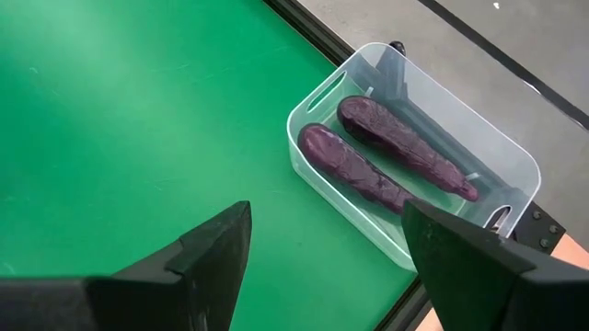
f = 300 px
(1) By how much should the gripper move forward to bring its tips level with the dark purple eggplant located at (371,124)?
(A) 95.7 centimeters (B) 43.7 centimeters (C) 19.9 centimeters
Solution: C
(2) How far to the left or right of where the gripper is pointing is the dark purple eggplant located at (371,124)?
(A) left: 6.7 centimeters (B) right: 6.7 centimeters
Solution: B
